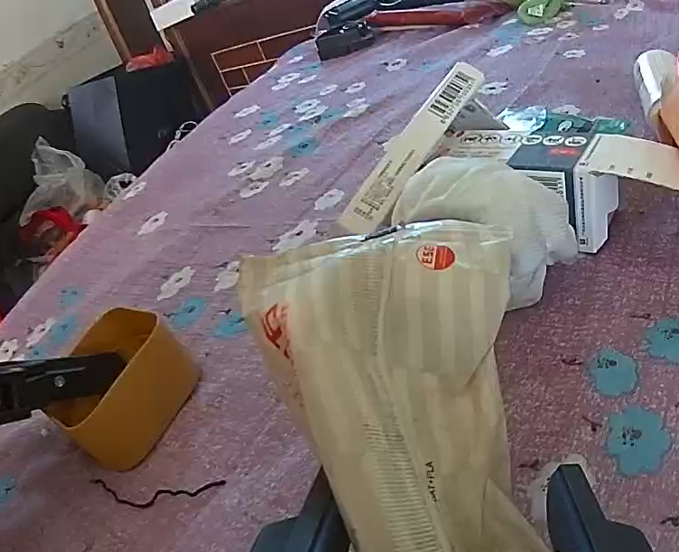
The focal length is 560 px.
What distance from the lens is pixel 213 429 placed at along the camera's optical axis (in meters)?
0.209

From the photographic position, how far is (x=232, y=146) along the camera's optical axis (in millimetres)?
472

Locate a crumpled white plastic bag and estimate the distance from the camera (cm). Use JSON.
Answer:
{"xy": [407, 405], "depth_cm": 10.5}

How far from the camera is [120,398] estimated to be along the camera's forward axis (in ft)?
0.658

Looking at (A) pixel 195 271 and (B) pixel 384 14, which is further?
(B) pixel 384 14

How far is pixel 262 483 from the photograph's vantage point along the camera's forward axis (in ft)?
0.585

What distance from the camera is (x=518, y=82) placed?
0.366 meters

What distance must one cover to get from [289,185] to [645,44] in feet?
0.958

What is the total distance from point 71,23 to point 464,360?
190.5 centimetres

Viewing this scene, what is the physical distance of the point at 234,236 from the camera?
0.331 meters

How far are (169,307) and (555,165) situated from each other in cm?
21.0

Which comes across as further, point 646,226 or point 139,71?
point 139,71

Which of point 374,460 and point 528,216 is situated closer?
point 374,460

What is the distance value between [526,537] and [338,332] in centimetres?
5.6

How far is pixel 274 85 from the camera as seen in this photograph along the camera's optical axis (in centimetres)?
58.1

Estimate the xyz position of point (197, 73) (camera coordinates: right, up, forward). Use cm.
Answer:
(-39.1, 53.3, 137.5)

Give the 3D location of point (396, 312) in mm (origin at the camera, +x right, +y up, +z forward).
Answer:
(12, -8, 115)

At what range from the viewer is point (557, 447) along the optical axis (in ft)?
0.477
